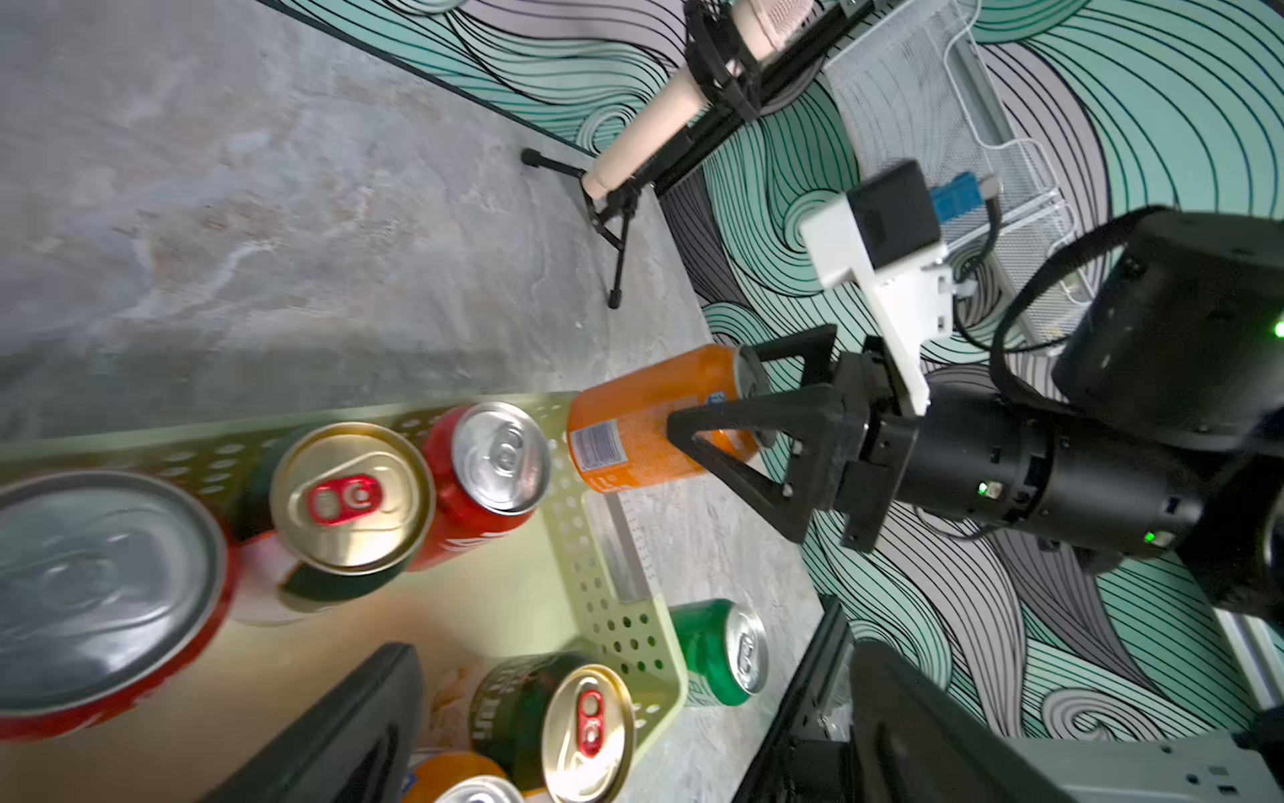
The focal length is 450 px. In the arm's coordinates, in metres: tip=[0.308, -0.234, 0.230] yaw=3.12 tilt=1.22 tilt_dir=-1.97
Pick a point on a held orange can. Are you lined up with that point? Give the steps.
Held orange can: at (645, 417)
Spot straight below the gripper: (325, 707)
Error right in the image ≈ 0.076 m
Error up in the image ≈ 0.125 m
Image right, in the arm's axes = (cos(yaw), sin(yaw)) = (cos(3.12), sin(3.12)) = (-1.000, 0.022)
Image up, in the arm's axes = (-sin(yaw), cos(yaw)) = (-0.022, -1.000)
Move = error right × image right + error up × image up = 0.076 × (-1.000, 0.022) + 0.125 × (-0.022, -1.000) = (-0.079, -0.123) m
Target = tip + move = (0.308, -0.234) + (-0.079, -0.123) = (0.229, -0.357) m
Distance to move = √((-0.079)² + (-0.123)²) = 0.146 m
Lined up (within 0.02 m)? 0.146 ≥ 0.02, so no
